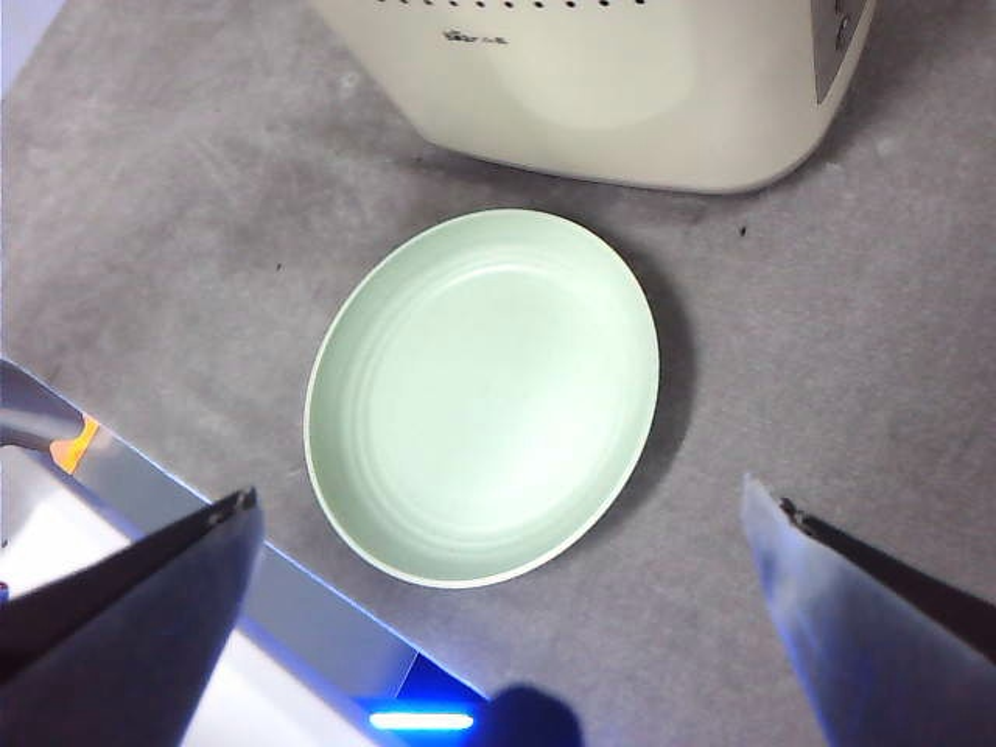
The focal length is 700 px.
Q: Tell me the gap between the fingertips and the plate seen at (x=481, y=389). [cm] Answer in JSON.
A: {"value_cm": 23.8}
